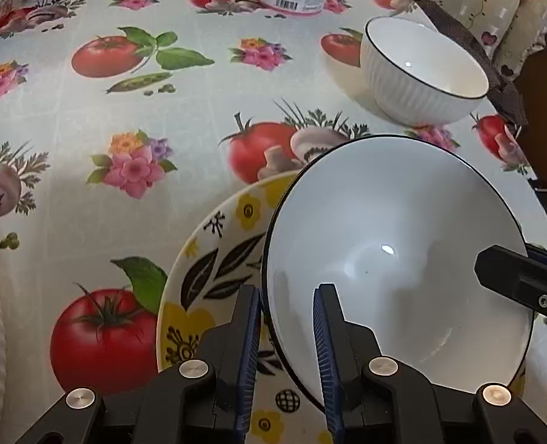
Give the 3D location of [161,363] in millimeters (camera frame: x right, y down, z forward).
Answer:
(-41, 52, 125)

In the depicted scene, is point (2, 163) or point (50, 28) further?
point (50, 28)

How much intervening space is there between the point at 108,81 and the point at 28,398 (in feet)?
0.791

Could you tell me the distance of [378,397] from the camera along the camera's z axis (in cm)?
7.3

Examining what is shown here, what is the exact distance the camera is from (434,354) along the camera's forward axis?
0.510ft

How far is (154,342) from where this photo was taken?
17.7cm

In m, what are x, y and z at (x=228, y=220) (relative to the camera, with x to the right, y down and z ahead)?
(-0.021, -0.001, 0.170)

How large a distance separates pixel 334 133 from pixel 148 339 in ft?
0.657

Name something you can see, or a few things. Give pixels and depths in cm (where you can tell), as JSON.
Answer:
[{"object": "white black-rimmed bowl", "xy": [398, 255], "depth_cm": 17.7}, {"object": "single white ribbed bowl", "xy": [426, 80]}, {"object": "yellow flowered plate", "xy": [225, 255], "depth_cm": 17.2}]

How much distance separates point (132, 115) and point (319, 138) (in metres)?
0.142

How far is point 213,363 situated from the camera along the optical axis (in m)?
0.086

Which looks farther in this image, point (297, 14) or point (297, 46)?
point (297, 14)

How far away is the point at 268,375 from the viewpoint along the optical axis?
170 millimetres

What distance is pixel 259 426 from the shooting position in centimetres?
15.2

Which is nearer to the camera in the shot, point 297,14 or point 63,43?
point 63,43

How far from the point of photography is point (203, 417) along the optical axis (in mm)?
71

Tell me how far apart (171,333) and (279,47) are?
0.296 meters

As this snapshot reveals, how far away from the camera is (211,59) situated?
30.6cm
